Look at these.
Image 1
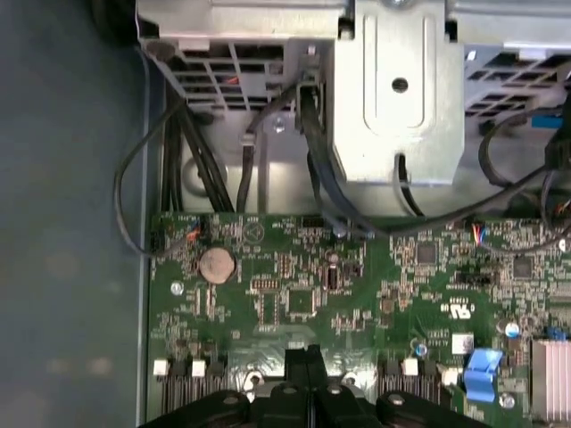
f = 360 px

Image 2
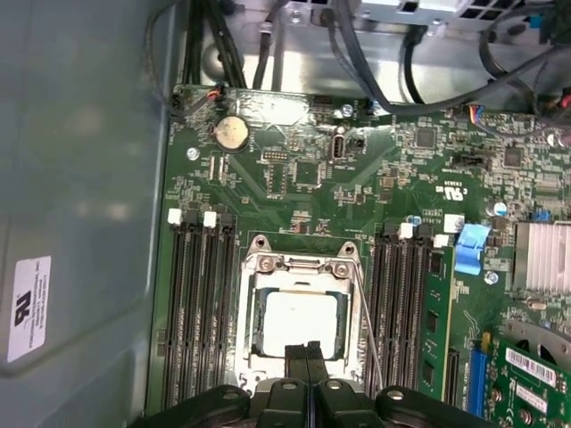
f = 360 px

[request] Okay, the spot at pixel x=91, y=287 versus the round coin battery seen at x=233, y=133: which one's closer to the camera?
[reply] spot at pixel x=91, y=287
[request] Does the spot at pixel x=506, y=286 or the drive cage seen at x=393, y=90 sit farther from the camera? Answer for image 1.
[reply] spot at pixel x=506, y=286
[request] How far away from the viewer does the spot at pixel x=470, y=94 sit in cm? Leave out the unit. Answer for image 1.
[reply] 18.0
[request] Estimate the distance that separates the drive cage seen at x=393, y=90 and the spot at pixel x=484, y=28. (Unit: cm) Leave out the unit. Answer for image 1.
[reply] 4.3
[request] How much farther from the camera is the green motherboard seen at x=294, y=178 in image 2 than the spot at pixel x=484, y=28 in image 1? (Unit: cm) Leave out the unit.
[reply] 9.1
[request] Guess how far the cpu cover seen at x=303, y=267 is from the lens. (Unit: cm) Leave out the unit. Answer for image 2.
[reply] 21.5
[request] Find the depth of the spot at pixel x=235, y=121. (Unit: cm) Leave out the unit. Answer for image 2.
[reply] 21.7
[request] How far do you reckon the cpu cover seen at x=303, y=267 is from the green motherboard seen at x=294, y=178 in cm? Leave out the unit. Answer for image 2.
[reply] 5.5
